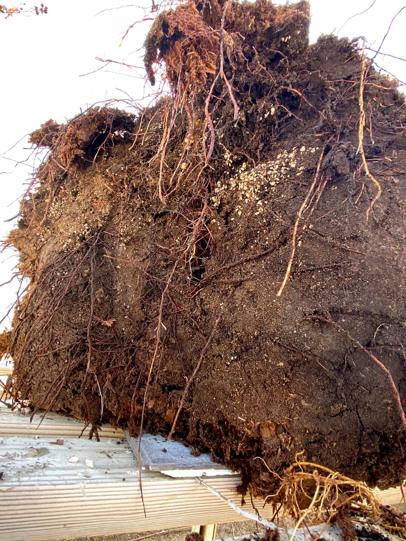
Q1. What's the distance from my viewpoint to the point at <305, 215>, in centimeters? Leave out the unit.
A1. 46.6

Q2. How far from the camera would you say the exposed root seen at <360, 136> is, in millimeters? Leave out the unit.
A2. 385

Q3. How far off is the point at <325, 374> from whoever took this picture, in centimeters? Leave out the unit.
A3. 43.2

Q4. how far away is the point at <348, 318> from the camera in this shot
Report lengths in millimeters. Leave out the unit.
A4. 438

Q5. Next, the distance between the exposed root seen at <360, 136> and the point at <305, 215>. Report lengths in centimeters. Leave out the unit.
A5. 10.9

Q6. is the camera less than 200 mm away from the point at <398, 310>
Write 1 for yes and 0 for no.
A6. 0

